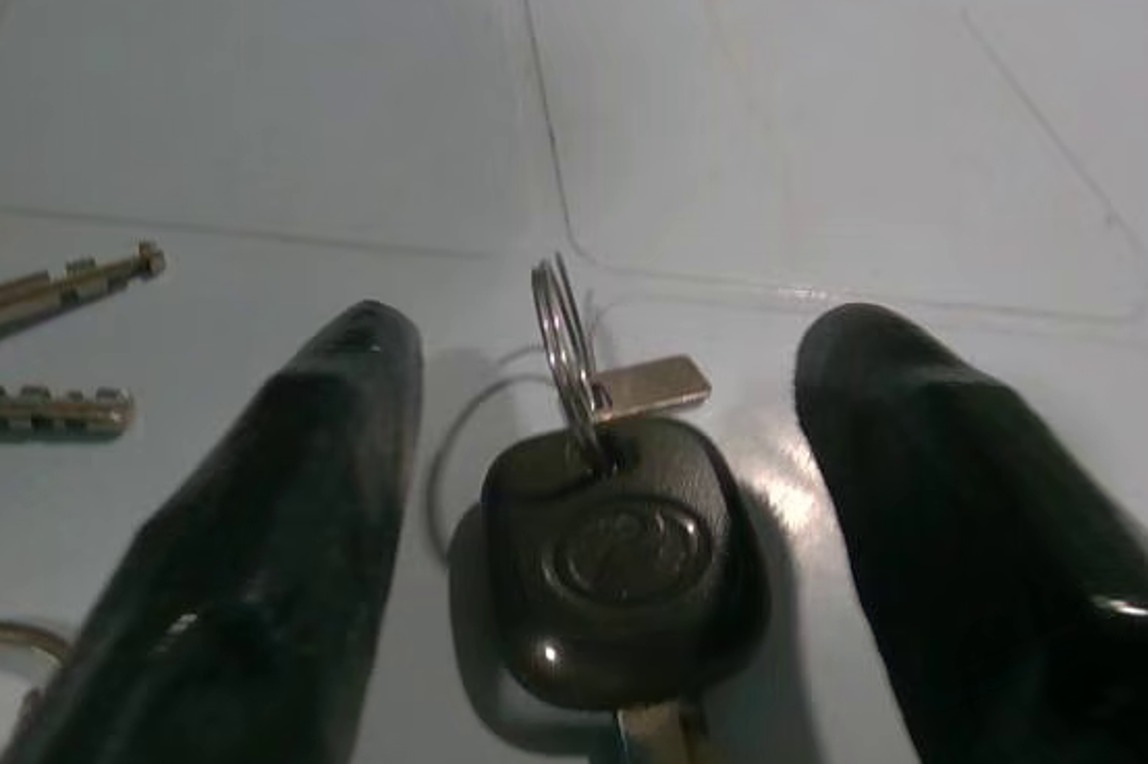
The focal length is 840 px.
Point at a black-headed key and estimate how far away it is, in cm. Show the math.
Position in the image: (632, 603)
Endpoints: (501, 640), (766, 591)
Span in the image = √((766 − 501)² + (640 − 591)²) = 269 px
True span ≈ 3.1 cm
Distance = focal length × true span / span in the image = 840 × 3.1 / 269 = 9.7 cm
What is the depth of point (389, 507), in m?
0.089
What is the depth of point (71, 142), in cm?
14.6
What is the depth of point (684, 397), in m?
0.123
